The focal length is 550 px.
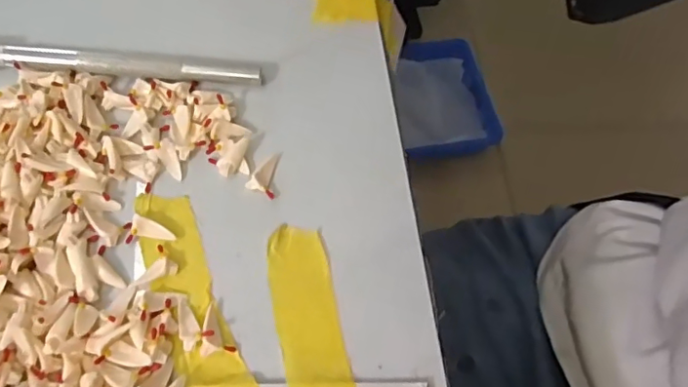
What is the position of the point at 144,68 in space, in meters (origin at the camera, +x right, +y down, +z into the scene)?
(-0.074, -0.047, 0.196)

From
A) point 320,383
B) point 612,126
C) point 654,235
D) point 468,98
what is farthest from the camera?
point 612,126

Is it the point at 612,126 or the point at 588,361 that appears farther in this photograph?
the point at 612,126

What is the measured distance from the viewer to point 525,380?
306 mm

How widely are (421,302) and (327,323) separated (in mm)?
31

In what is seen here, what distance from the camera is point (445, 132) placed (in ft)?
3.55

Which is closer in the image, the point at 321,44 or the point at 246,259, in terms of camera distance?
the point at 246,259

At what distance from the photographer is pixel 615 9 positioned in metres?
0.28

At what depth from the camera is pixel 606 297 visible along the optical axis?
1.030 feet

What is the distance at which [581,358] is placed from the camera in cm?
30.3

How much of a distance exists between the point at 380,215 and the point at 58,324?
110 mm

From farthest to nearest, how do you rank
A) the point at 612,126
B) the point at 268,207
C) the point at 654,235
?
the point at 612,126 → the point at 654,235 → the point at 268,207

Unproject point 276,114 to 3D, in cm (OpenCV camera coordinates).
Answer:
(-2.6, -2.9, 20.3)

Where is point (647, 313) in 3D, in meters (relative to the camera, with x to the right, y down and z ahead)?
(0.151, 0.062, 0.304)

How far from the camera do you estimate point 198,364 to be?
0.16 m

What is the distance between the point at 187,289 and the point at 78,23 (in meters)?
0.12

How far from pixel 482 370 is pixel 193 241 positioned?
0.639ft

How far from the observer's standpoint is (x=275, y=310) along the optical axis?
173 mm

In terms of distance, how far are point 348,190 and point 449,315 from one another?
0.16 metres

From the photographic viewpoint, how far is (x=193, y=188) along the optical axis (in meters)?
0.19

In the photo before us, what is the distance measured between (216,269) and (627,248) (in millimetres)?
253

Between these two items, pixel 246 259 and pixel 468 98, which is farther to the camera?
pixel 468 98

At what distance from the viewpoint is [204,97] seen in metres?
0.20
